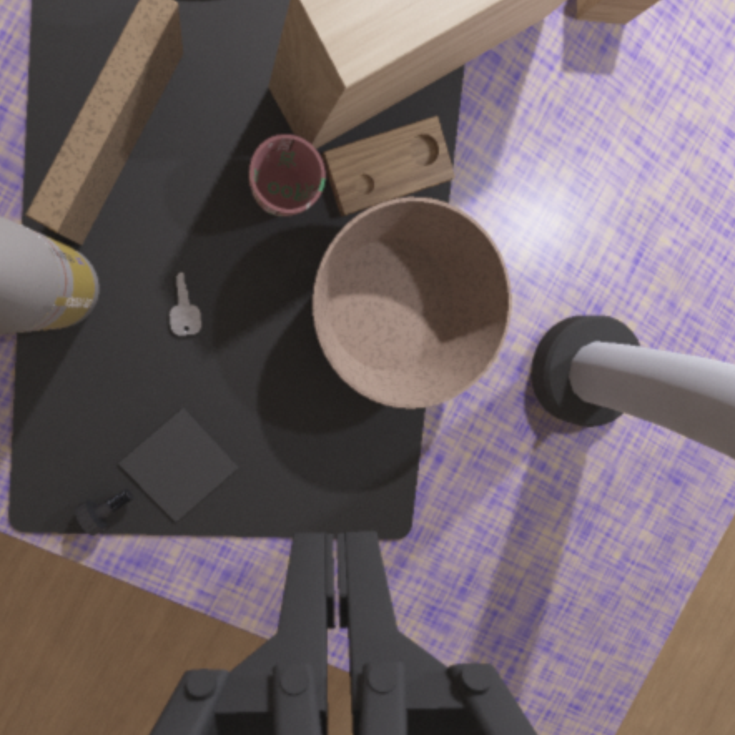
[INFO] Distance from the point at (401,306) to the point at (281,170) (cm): 13
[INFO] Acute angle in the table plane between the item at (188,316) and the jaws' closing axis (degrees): 88
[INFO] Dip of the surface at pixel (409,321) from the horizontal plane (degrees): 0
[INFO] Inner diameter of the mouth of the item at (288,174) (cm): 4
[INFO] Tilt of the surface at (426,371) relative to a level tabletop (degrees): 68
